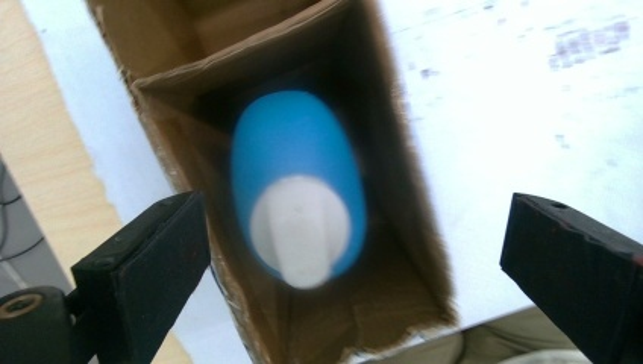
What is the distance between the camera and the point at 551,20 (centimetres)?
about 29.3cm
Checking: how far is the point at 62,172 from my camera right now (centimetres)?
about 30.8cm
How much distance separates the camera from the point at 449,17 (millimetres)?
about 287mm
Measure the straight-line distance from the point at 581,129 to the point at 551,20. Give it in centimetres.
about 10.6cm
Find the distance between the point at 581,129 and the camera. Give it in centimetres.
about 31.2cm
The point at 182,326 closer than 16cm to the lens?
no
